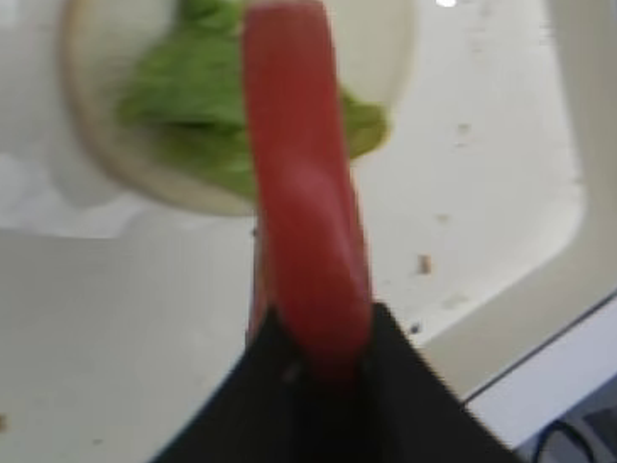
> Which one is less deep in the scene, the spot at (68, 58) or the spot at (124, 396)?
the spot at (68, 58)
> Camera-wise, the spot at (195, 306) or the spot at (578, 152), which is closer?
the spot at (195, 306)
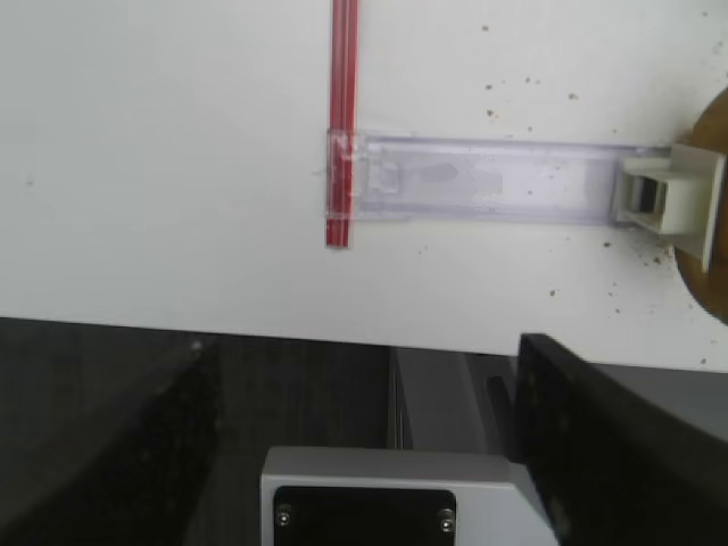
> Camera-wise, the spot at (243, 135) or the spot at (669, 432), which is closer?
the spot at (669, 432)
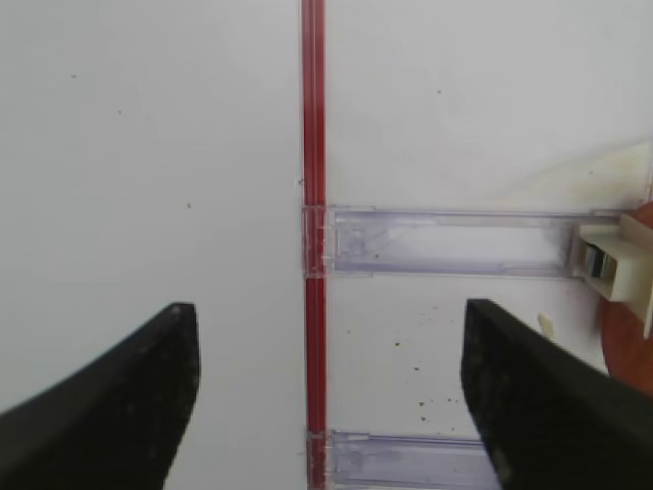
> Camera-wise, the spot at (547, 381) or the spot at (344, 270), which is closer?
the spot at (547, 381)
